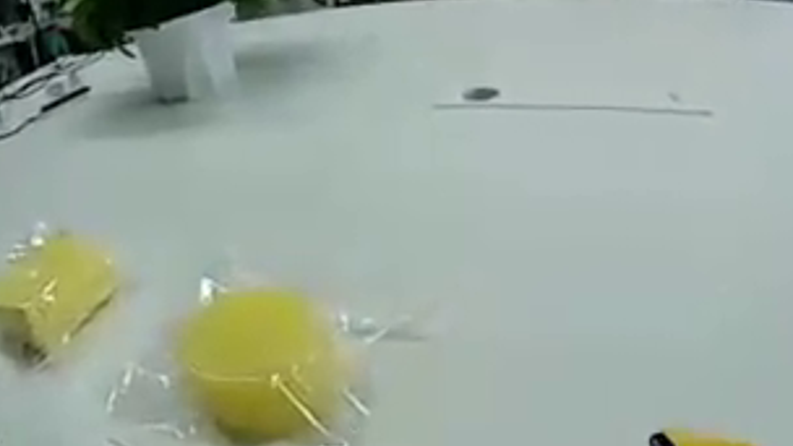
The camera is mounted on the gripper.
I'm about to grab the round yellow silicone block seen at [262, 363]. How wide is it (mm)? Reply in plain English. Width-wise, the round yellow silicone block seen at [262, 363] comes in at 77 mm.
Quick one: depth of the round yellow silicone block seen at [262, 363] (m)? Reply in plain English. The distance between the lens and the round yellow silicone block seen at [262, 363] is 0.246 m.
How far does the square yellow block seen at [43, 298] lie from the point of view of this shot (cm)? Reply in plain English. The depth of the square yellow block seen at [43, 298] is 33.6 cm.
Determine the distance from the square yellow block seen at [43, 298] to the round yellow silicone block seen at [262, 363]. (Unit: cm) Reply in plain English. Measured point to point, the square yellow block seen at [43, 298] and the round yellow silicone block seen at [262, 363] are 18.6 cm apart.
